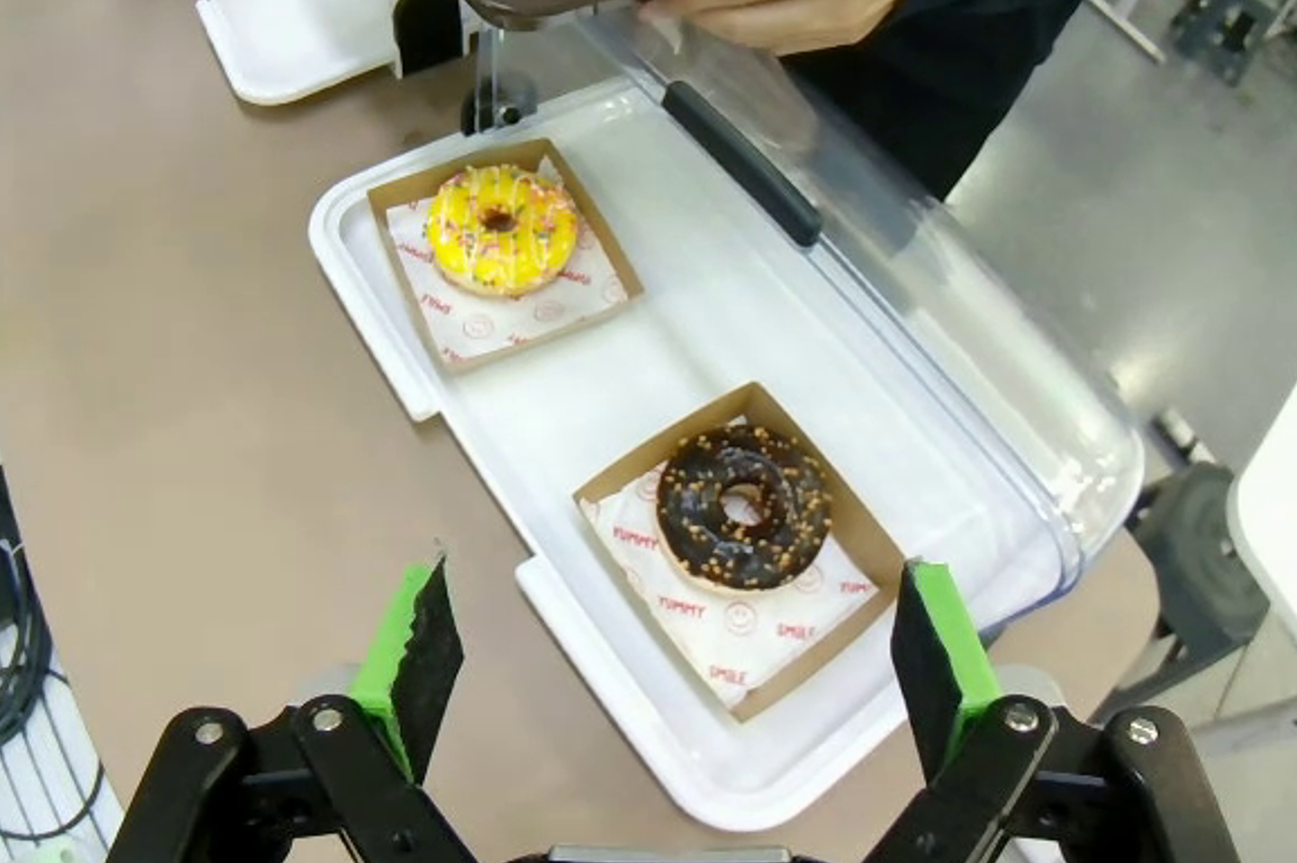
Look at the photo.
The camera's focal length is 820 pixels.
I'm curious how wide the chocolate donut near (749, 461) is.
92 mm.
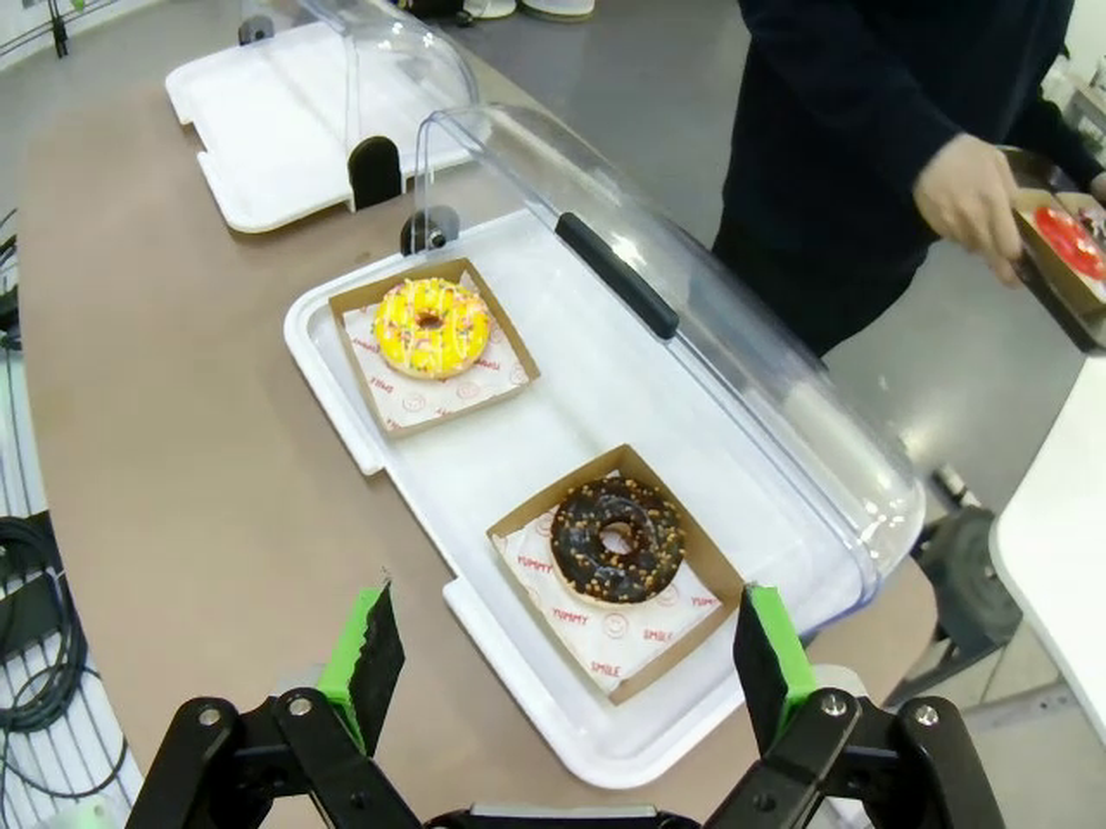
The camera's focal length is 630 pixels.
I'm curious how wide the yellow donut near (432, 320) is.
93 mm.
